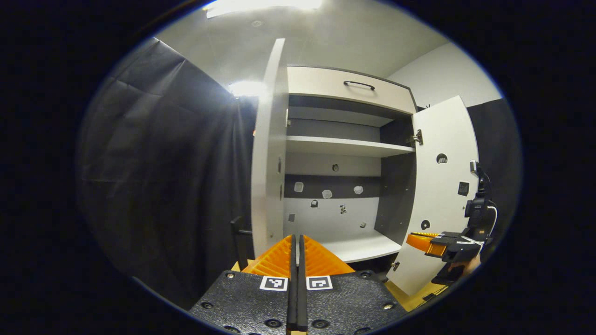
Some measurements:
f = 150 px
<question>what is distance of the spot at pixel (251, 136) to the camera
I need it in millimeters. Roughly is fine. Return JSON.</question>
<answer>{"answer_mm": 1023}</answer>
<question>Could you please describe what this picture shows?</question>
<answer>A fisheye view shows a black and orange gripper in front of a pale cabinet with its doors open, while another orange-fingered gripper is visible at the right.</answer>
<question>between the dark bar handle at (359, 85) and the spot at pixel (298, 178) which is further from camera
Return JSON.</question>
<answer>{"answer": "spot at pixel (298, 178)"}</answer>
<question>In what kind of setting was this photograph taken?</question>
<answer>It was taken indoors, in a lit space with dark sheeting hanging on the left.</answer>
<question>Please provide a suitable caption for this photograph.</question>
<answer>A robotic gripper faces an open cabinet with a drawer above its shelves.</answer>
